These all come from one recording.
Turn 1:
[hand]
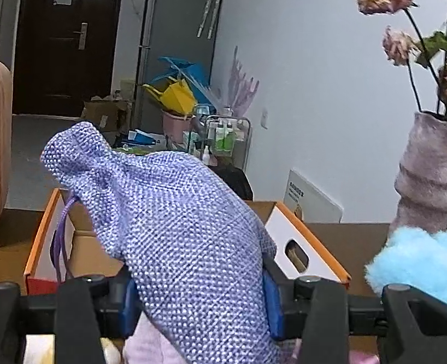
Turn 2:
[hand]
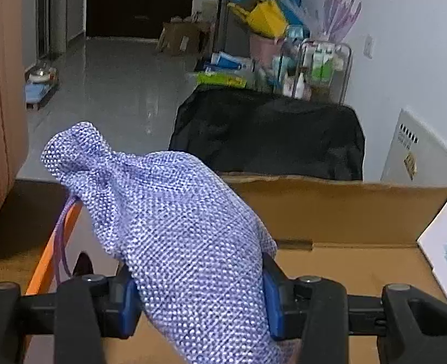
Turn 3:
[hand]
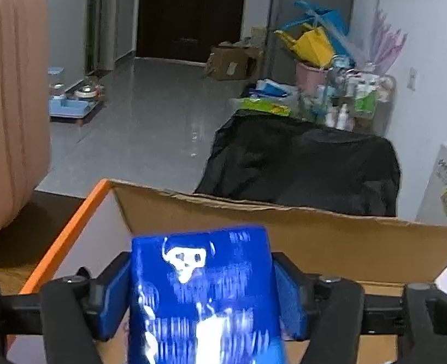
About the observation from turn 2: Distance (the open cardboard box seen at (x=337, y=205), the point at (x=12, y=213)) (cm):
30.0
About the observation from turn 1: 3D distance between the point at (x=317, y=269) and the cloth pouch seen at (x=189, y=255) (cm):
39.1
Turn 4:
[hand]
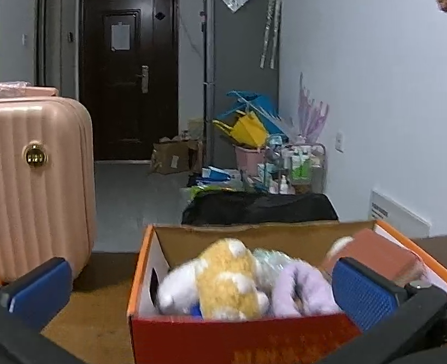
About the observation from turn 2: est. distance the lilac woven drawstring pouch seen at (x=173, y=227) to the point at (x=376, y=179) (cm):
150.9
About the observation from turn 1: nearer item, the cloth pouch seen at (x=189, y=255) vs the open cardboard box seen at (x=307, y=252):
cloth pouch
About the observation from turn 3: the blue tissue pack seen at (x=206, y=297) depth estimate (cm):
13.3
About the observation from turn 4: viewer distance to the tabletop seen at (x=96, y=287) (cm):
51.2
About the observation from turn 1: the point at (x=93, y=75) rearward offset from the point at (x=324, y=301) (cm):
448.3
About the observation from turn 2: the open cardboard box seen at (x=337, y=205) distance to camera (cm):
34.8
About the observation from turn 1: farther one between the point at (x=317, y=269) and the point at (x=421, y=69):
point at (x=421, y=69)
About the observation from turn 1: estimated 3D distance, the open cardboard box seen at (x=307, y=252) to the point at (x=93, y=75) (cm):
458.7
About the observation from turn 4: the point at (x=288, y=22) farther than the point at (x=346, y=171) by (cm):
85.0
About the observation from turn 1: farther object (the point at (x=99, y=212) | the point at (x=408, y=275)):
point at (x=408, y=275)
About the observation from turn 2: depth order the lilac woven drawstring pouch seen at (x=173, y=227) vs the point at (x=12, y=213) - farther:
point at (x=12, y=213)
